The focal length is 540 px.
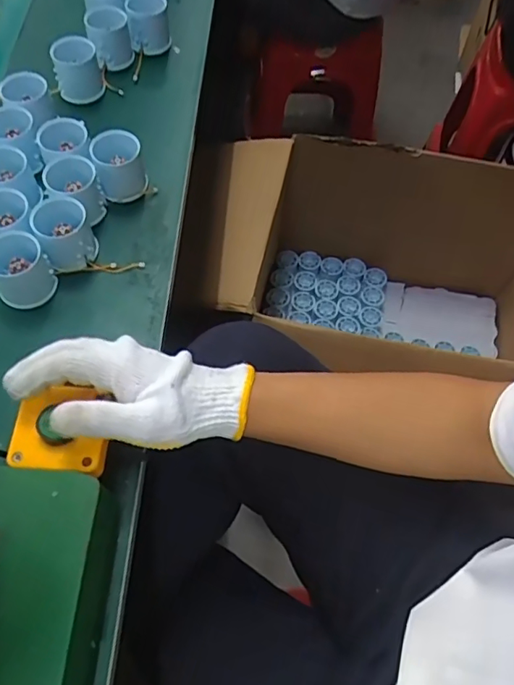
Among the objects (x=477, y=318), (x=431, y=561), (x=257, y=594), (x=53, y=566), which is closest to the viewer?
(x=53, y=566)

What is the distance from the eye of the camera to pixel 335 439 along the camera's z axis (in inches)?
17.51

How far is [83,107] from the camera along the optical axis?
66.7 cm

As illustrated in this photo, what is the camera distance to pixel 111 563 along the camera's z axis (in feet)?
1.351

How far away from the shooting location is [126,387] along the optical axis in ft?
1.278

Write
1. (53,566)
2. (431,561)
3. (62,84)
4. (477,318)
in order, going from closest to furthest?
(53,566) → (431,561) → (62,84) → (477,318)

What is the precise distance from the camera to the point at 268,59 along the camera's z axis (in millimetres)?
1505

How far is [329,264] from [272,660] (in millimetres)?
1041

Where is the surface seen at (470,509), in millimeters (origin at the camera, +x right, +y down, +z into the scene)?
(192, 150, 483)

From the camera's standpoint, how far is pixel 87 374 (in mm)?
386

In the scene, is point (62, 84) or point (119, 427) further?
point (62, 84)

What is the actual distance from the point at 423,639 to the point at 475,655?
5.5 cm

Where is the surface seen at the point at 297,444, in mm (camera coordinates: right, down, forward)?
(34, 86, 453)

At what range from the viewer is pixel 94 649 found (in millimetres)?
384

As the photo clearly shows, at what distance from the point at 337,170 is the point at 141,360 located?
3.158ft

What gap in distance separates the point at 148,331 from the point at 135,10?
44.8 cm

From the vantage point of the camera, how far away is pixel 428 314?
55.27 inches

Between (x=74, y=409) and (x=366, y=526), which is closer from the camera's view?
(x=74, y=409)

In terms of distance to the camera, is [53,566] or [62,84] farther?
[62,84]

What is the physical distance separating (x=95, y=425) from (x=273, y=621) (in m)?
0.306

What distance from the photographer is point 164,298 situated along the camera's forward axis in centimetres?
52.9

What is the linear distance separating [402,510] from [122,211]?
42.4cm

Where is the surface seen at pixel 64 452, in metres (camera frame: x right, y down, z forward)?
(-0.141, 0.080, 0.391)
